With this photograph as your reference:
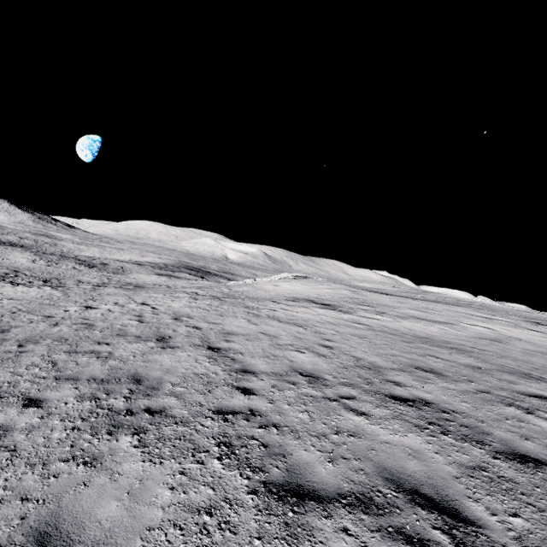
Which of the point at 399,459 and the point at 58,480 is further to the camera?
the point at 399,459

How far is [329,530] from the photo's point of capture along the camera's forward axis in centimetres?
304

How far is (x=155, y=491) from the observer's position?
3389 mm

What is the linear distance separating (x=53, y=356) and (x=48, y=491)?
18.9 feet

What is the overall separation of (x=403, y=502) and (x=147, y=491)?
10.6ft

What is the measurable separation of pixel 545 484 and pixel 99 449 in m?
6.66

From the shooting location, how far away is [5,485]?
333 centimetres

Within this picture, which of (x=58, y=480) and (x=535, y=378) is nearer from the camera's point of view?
(x=58, y=480)

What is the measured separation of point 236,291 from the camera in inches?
1109

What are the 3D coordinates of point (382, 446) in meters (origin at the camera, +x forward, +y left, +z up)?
(4.61, -1.84, -2.92)

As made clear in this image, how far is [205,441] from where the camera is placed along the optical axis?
443 cm

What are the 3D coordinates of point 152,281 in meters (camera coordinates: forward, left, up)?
(40.47, 17.89, -1.20)

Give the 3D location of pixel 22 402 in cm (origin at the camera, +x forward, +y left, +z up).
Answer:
(524, 480, -248)

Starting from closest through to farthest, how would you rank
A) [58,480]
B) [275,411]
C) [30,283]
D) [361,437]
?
[58,480], [361,437], [275,411], [30,283]

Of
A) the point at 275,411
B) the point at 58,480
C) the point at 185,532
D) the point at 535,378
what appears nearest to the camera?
the point at 185,532

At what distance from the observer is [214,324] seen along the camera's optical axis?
13086 millimetres

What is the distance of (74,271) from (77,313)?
3352 cm

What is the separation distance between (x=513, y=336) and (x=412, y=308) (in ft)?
20.7

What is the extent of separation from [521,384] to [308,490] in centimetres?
873

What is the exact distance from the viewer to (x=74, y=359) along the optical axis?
766 cm

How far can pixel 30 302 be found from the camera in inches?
683

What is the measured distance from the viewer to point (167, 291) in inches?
1087

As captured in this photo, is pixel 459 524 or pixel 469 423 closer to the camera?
pixel 459 524
